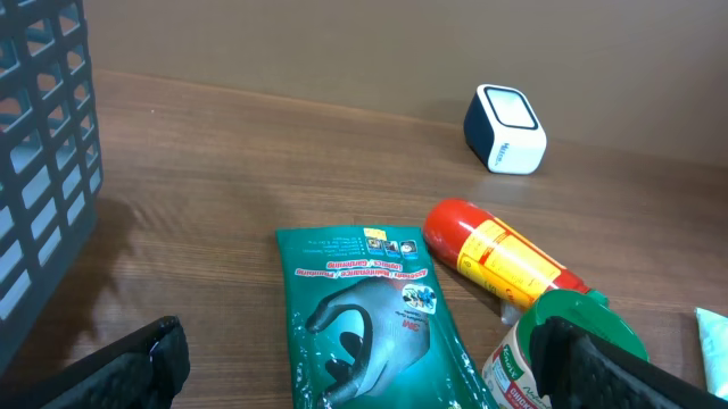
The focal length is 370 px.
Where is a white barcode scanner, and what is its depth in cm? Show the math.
Location: (504, 131)
Edges: (464, 125), (545, 134)
Apparent size = √((545 − 464)² + (134 − 125)²) = 81 px
True size ≈ 11.9 cm
Distance from the camera = focal length × true size ÷ apparent size = 370 × 11.9 ÷ 81 = 54.4 cm
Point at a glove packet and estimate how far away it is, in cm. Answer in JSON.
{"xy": [378, 352], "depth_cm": 24.8}
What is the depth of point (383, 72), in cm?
58.2
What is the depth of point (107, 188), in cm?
34.7
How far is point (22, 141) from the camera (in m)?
0.185
